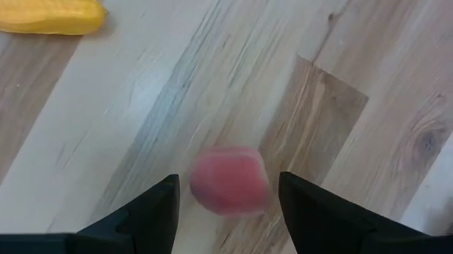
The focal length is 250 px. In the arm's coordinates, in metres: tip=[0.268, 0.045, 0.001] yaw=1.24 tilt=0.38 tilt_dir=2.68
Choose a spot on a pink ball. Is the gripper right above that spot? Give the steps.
Pink ball: at (229, 180)
Going straight down, the gripper lands at: (228, 184)
Offset right in the picture ≈ -0.001 m
Offset up in the picture ≈ 0.004 m
Picture right, in the arm's axes = (cos(yaw), sin(yaw)) = (cos(1.24), sin(1.24)) = (0.325, 0.946)
Picture up, in the arm's axes = (-sin(yaw), cos(yaw)) = (-0.946, 0.325)
Move = offset right × picture right + offset up × picture up = -0.001 × (0.325, 0.946) + 0.004 × (-0.946, 0.325) = (-0.004, 0.000) m
Goal = tip + move = (0.268, 0.045) + (-0.004, 0.000) = (0.264, 0.045) m
Distance to move = √((-0.004)² + 0.000²) = 0.004 m
Lined up (within 0.02 m)? 0.004 < 0.02, so yes
